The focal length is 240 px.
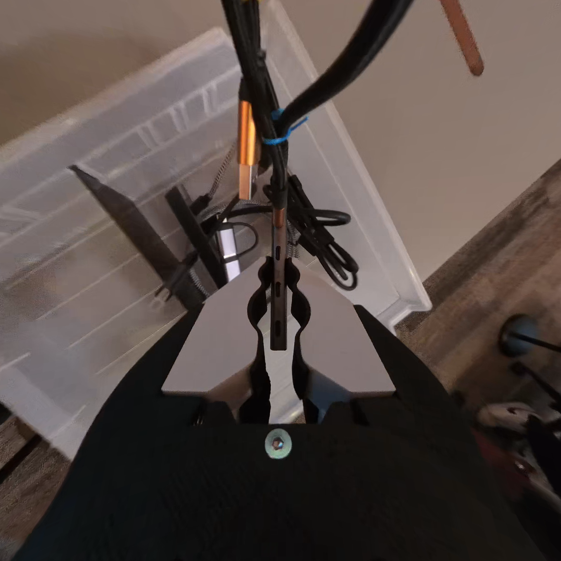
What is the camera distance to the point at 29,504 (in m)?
0.862

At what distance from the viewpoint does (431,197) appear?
0.913 feet

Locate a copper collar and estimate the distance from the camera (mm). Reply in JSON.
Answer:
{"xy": [278, 217], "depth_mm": 119}

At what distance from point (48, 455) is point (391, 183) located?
1.357m

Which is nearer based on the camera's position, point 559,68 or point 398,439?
point 398,439

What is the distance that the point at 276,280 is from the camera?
12.6 cm

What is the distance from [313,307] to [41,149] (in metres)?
0.150

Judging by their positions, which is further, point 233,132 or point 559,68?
point 559,68

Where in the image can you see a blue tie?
(275, 141)

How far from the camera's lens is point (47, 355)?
214 mm

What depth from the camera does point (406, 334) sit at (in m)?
1.145

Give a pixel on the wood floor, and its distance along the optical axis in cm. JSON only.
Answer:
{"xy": [486, 257], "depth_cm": 117.9}

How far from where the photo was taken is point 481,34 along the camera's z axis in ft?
0.860

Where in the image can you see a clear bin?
(121,136)

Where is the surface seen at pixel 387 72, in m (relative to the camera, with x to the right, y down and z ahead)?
(0.111, -0.218, 0.246)

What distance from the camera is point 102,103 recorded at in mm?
115

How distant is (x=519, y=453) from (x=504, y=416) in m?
0.270

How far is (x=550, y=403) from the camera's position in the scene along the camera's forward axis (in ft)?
4.454

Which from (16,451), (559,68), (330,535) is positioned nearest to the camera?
(330,535)

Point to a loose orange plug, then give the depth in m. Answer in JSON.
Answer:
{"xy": [247, 151], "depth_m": 0.091}

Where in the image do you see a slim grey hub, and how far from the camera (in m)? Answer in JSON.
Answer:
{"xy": [278, 303], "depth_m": 0.125}

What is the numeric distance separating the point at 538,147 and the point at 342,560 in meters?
0.466

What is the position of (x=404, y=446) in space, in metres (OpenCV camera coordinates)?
(0.026, 0.035, 0.050)
